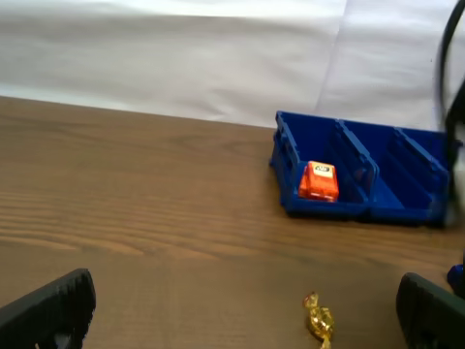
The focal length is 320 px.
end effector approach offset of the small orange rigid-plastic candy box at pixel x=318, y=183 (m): 0.277
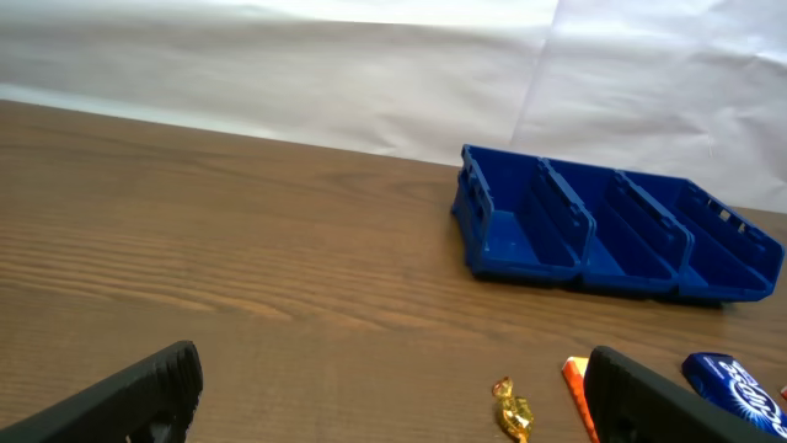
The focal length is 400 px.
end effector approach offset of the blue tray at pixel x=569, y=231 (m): 0.277
